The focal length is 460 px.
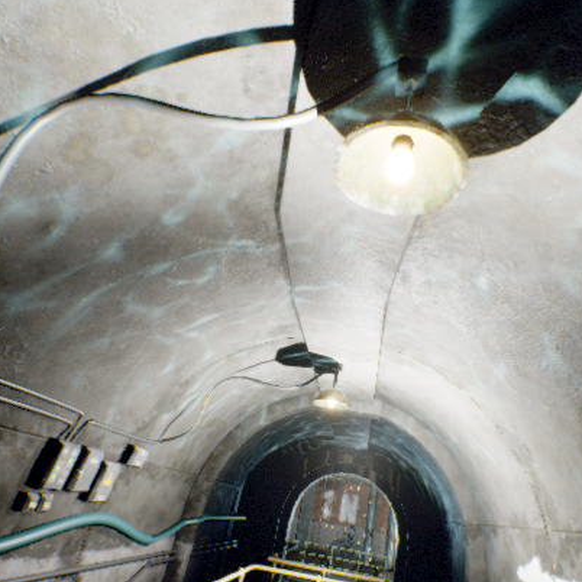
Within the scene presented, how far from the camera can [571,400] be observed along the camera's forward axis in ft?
10.0

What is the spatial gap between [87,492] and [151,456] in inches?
46.6

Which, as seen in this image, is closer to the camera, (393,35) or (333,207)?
(393,35)

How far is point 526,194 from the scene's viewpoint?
7.67 ft

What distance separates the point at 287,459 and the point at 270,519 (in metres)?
1.78

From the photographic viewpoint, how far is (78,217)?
2.69m

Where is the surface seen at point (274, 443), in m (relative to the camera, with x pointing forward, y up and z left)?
(9.84, -3.37, 0.35)

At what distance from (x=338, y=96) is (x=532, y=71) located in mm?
793

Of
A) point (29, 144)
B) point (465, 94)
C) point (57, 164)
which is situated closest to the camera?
point (465, 94)

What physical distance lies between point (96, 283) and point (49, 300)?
302 millimetres

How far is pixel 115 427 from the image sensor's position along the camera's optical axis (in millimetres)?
4522

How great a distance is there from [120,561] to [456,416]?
4.25 m

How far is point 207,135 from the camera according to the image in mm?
2491

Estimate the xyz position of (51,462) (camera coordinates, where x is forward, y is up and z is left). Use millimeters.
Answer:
(3727, -1399, 1922)

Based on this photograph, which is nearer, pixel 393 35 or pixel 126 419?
pixel 393 35

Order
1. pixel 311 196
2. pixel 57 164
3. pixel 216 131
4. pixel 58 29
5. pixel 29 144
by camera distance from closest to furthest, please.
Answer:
1. pixel 58 29
2. pixel 29 144
3. pixel 57 164
4. pixel 216 131
5. pixel 311 196

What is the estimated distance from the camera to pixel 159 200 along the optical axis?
9.40 ft

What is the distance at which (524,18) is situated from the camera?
1655 millimetres

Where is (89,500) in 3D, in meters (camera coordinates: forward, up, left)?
(4.32, -2.00, 1.91)

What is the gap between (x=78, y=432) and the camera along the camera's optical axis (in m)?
4.03

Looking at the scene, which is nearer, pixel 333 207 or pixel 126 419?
pixel 333 207

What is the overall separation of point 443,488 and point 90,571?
613cm

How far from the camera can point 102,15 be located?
1820 millimetres
